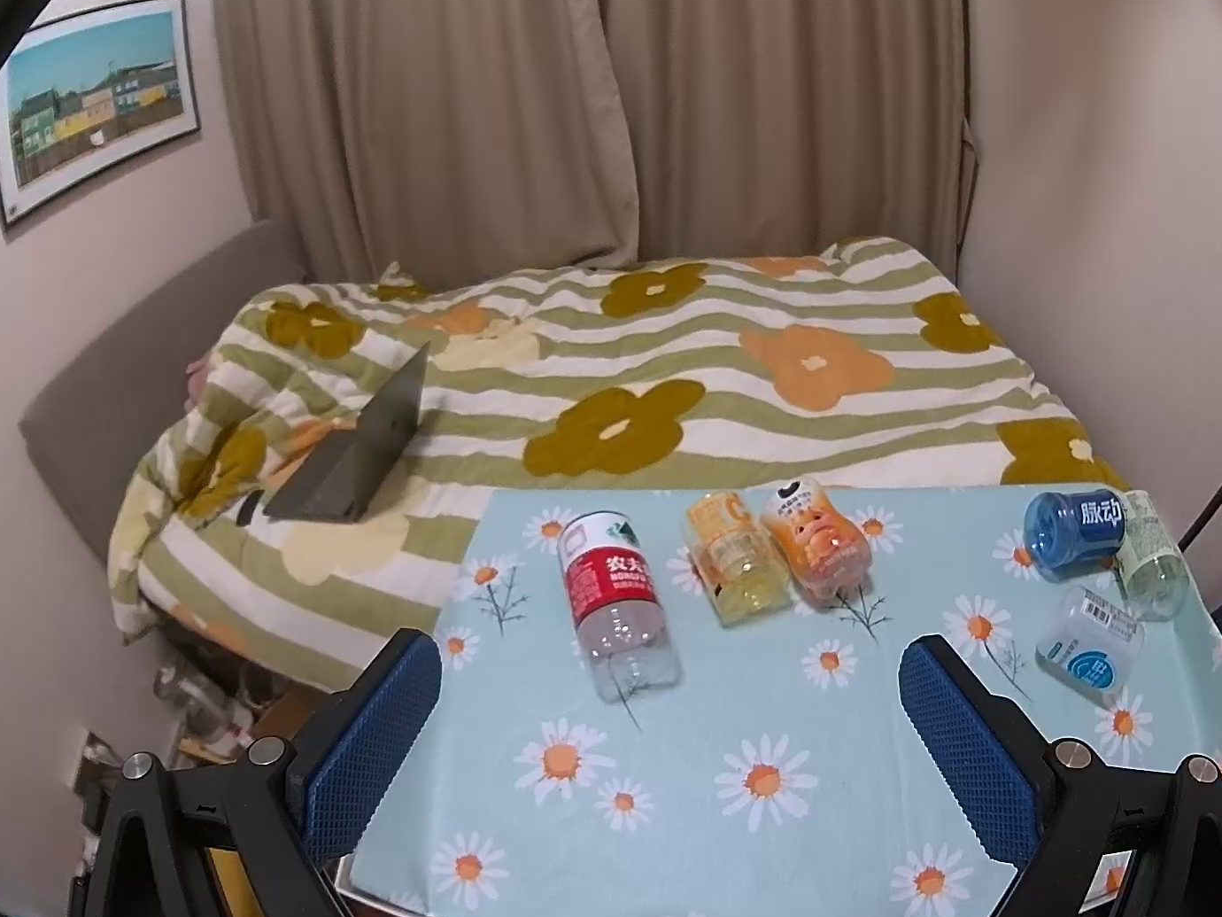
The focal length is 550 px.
The grey laptop is the target. Does the white-blue cup at [1089, 647] need to go farther from the camera or closer to it to reach it? Answer with one word. Answer: Farther
Check this for me: is the yellow cup at [735, 563] narrower than 10 cm? Yes or no? Answer: Yes
If the yellow cup at [735, 563] marks the destination, how far should the grey laptop at [359, 461] travel left/right, up/down and forward/back as the camera sees it? [centimeters] Answer: 52 cm to the right, then 9 cm down, then 35 cm back
Imagine someone sliding the blue cup at [1076, 533] over to the yellow cup at [735, 563]. Right or left, in the image? Answer: Left
